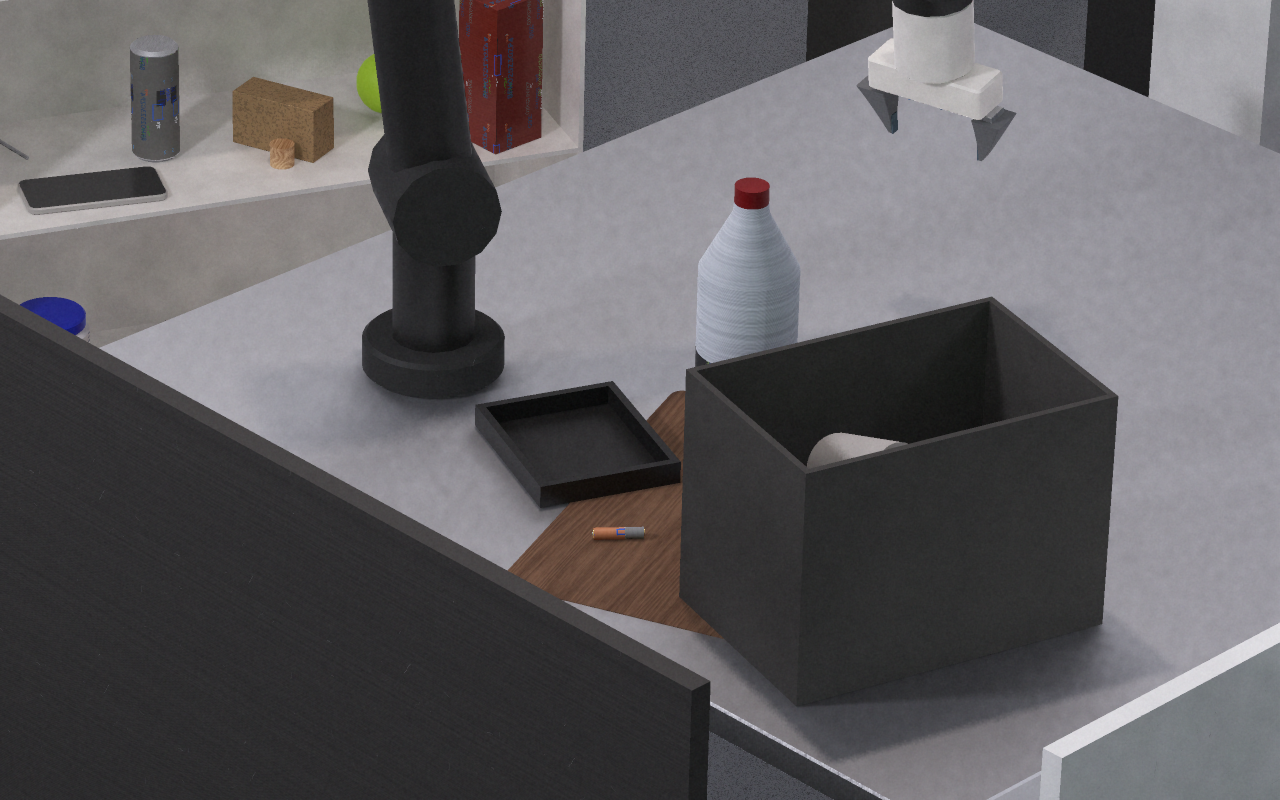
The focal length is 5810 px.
Quick one: depth of the battery near (618, 533)? (Unit: metres) A rough figure will do.
The distance from the camera to the battery near (618, 533) comes out to 5.0 metres.

which one closer to camera, the tray near (577, 444) or the point at (135, 130)?
Between the tray near (577, 444) and the point at (135, 130), the one more in the foreground is the tray near (577, 444).

what depth is the point at (766, 659) at
(Unit: metres) A rough figure will do.
The distance from the camera to the point at (766, 659) comes out to 4.8 metres.

Which is at less depth: the point at (772, 678) or the point at (23, 219)?
Comparing the point at (772, 678) and the point at (23, 219), the smaller distance from the camera belongs to the point at (772, 678).

camera to the point at (716, 773) distance pls
(Unit: metres) A rough figure will do.
Looking through the camera, the point at (716, 773) is about 5.9 metres away.

